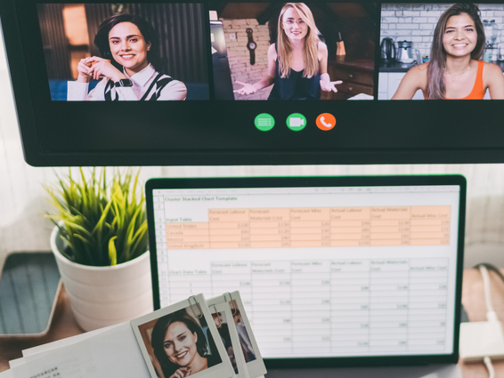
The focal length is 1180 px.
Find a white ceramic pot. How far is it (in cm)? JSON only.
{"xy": [105, 289], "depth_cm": 130.8}
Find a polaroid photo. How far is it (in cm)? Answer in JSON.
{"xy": [182, 349], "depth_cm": 106.0}
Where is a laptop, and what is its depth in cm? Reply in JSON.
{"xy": [344, 322], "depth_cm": 127.6}
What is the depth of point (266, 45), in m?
1.09
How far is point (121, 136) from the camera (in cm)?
113.1
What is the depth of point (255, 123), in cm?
112.7
